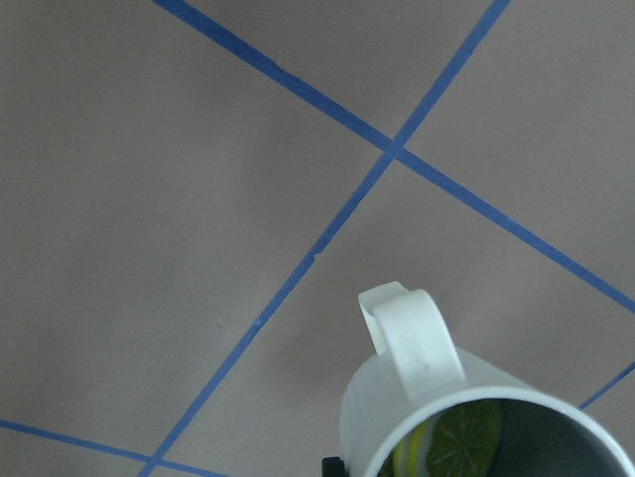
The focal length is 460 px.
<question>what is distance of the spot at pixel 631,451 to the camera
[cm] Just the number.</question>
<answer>59.2</answer>
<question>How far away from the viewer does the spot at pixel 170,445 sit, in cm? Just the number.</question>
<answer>45.6</answer>
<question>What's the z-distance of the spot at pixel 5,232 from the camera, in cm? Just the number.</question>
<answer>31.9</answer>
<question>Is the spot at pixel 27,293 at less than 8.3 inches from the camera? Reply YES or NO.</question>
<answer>NO</answer>
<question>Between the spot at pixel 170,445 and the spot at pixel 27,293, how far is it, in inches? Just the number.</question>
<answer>8.2</answer>
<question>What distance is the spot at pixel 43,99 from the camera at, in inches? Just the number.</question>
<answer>11.0</answer>
